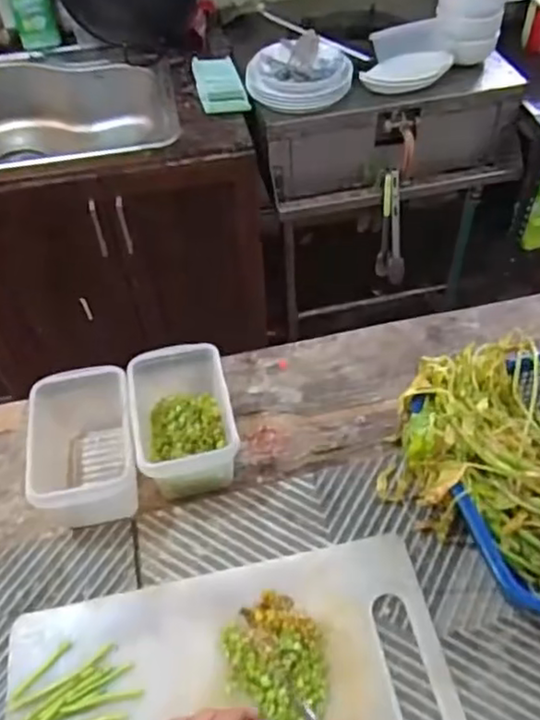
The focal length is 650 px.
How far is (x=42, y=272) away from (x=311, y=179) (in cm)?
66.6

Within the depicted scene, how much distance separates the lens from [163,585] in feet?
2.227

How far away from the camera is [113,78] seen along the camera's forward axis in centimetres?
166.0

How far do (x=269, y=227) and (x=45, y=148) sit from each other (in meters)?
0.615

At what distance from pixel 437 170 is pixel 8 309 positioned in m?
1.073

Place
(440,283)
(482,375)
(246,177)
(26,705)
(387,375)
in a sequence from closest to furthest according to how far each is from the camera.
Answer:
(26,705)
(482,375)
(387,375)
(246,177)
(440,283)

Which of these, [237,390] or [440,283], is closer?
[237,390]

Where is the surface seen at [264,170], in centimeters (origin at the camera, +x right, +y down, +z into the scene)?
(-1.2, -42.1, 142.1)

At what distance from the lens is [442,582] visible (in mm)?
653

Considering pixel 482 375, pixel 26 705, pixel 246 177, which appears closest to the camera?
pixel 26 705

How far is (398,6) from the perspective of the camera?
171.6cm

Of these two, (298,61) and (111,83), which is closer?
(298,61)

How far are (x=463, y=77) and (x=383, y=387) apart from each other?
939 mm

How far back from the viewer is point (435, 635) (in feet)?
2.036

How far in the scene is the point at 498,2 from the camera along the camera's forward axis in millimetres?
1326

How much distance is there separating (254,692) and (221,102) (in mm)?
1190

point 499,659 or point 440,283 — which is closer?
point 499,659

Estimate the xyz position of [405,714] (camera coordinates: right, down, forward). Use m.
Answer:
(0.121, 0.314, 0.585)

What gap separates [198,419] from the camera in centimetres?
76.6

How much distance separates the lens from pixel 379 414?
80.1cm

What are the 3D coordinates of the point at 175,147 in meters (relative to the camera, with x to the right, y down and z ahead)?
(-0.198, -0.449, 1.352)

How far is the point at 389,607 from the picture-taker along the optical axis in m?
0.641

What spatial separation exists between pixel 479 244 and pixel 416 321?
92.6 centimetres
